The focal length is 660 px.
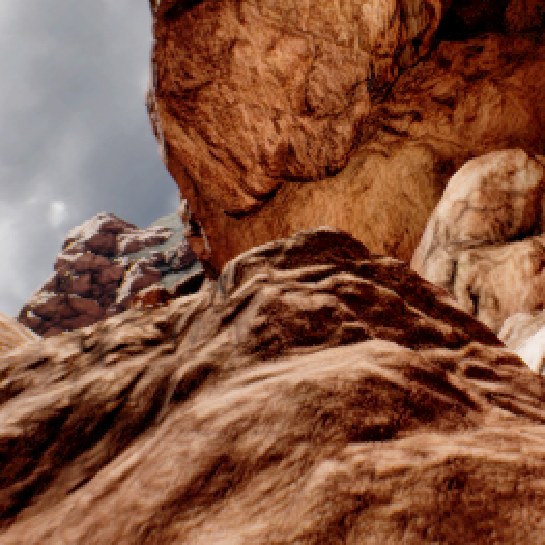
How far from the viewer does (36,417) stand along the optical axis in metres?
12.8

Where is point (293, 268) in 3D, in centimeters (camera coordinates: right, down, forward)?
(55, -15, 1453)

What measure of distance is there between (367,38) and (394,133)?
5.81 m

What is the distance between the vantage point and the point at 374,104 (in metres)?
31.5

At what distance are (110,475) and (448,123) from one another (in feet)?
87.5

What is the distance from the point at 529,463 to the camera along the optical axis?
287 inches

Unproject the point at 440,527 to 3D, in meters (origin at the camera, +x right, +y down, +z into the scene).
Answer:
(1.71, 2.50, 6.63)

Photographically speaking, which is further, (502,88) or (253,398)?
(502,88)

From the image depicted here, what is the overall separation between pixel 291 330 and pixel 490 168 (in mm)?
15676

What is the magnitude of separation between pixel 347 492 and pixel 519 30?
32728mm

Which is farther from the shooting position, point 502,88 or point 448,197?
point 502,88

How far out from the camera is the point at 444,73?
108 ft

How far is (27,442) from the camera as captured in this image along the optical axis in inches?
488

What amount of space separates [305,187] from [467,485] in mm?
26085

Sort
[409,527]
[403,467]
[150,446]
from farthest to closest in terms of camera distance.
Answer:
[150,446] → [403,467] → [409,527]

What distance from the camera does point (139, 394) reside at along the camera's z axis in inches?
489

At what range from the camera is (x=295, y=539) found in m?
6.97

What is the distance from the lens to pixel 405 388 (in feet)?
30.9

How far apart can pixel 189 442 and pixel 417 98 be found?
27.2m

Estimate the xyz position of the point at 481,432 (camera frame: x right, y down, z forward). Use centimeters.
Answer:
(263, 196, 811)

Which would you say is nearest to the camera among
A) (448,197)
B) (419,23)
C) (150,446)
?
(150,446)

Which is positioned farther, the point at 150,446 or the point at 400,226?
the point at 400,226

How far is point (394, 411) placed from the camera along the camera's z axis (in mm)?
8781
